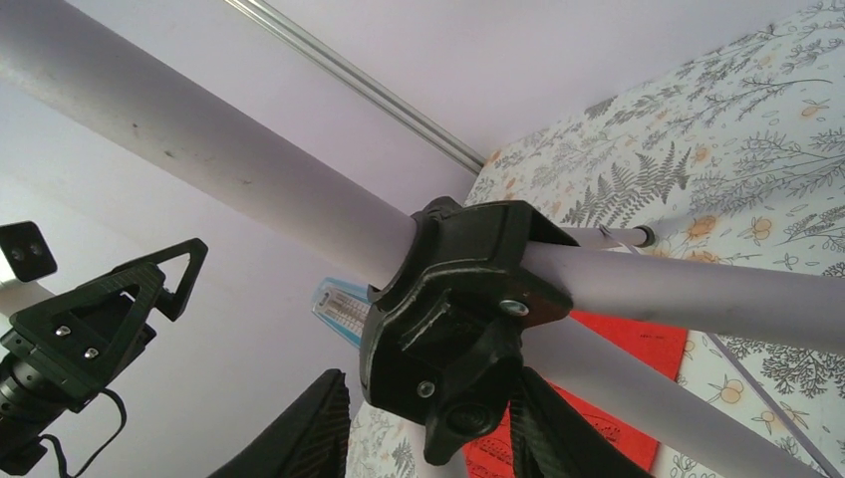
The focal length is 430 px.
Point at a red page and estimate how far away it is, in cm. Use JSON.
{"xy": [653, 343], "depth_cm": 31.9}
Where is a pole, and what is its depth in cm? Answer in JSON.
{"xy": [769, 306], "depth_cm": 7.6}
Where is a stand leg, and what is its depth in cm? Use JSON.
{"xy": [567, 353], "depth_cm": 11.9}
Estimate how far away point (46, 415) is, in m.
0.314
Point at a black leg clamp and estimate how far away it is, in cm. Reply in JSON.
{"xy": [461, 299], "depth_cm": 9.0}
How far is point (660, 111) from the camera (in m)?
0.460
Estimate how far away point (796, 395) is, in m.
0.230
